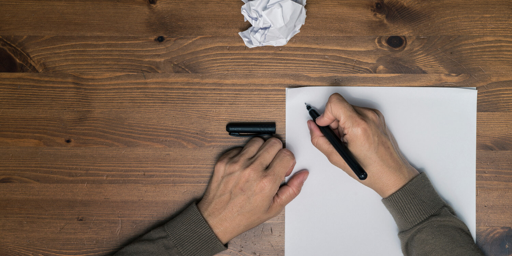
the pen clip @ (248, 134) depth value - 0.38m
Euclidean the black pen @ (338, 145)–the pen cap @ (251, 128) - 0.10m
the black pen @ (338, 145) distance from viewpoint - 0.34m
the pen cap @ (251, 128) observed depth - 0.37m
est. distance the pen clip @ (248, 134) to the point at (90, 188) - 0.20m
camera depth of the point at (4, 104) - 0.39m
